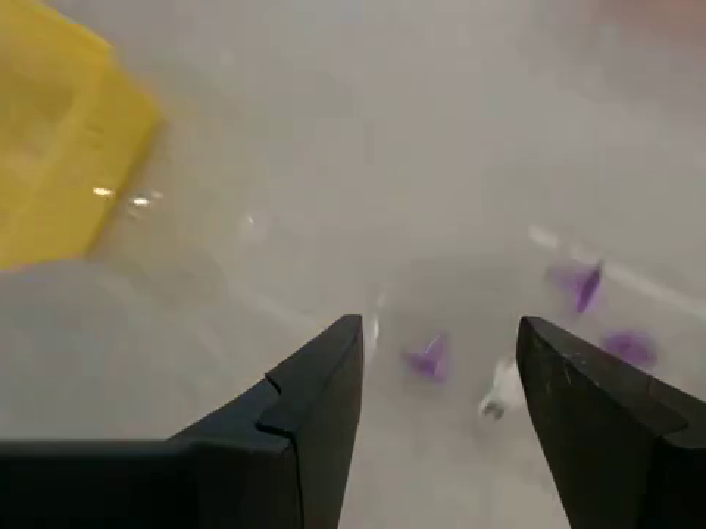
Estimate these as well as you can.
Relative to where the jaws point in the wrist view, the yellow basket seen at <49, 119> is 3.7 cm up.
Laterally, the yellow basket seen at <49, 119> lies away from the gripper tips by 20.8 cm left.
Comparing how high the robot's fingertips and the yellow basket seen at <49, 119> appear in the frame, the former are lower.
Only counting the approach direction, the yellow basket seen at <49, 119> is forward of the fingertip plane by 17.4 cm.
